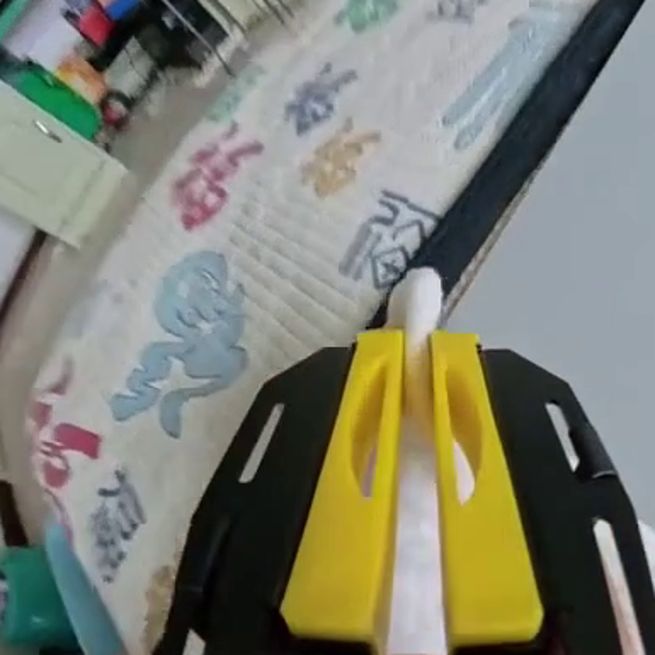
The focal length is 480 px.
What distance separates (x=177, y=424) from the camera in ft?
1.432

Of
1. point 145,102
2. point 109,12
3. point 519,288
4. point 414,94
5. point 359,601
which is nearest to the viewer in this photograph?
point 359,601

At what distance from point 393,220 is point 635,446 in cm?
23.3

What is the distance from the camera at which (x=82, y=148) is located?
7.058 feet

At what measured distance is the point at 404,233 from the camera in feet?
1.125

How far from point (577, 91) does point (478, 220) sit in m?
0.126

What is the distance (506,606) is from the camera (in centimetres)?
5.6

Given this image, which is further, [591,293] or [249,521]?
[591,293]

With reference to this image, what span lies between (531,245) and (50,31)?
2723mm

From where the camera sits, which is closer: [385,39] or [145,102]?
[385,39]

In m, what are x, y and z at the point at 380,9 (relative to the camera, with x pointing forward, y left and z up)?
(0.517, -0.050, 0.389)

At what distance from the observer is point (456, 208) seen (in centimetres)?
32.2

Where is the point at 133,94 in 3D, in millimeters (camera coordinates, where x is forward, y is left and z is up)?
(2536, 1158, 1328)

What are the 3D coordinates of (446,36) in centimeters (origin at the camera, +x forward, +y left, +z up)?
(41.9, -10.7, 29.0)

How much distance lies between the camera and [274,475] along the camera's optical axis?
0.083m

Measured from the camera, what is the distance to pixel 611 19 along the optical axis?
11.68 inches

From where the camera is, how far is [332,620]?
0.195 ft

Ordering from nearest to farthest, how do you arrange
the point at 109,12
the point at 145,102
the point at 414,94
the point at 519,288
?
the point at 519,288 → the point at 414,94 → the point at 109,12 → the point at 145,102

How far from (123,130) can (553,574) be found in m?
3.081

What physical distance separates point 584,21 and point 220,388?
0.443m

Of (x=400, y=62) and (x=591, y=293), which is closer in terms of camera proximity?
(x=591, y=293)

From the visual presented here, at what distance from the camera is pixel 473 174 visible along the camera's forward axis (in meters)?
0.324

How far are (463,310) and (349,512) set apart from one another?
225mm
